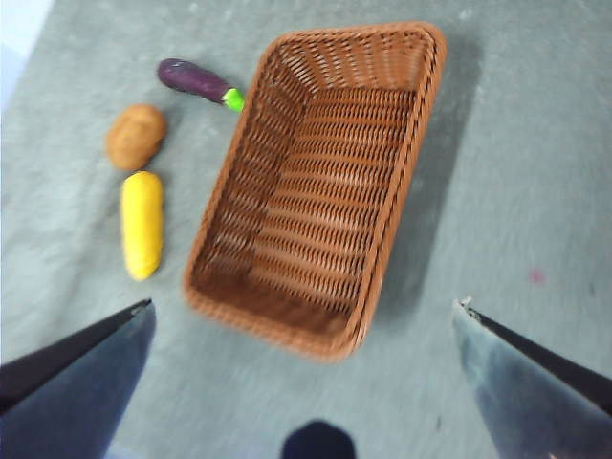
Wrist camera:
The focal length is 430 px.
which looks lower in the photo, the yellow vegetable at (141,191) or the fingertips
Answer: the fingertips
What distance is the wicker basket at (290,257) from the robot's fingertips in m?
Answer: 0.288 metres
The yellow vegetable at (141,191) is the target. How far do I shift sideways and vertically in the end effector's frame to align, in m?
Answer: left: 0.200 metres, down: 0.071 metres
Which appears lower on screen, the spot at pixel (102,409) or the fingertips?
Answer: the spot at pixel (102,409)
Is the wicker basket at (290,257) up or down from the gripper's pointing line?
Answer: down
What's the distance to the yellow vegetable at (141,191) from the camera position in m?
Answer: 0.505 metres
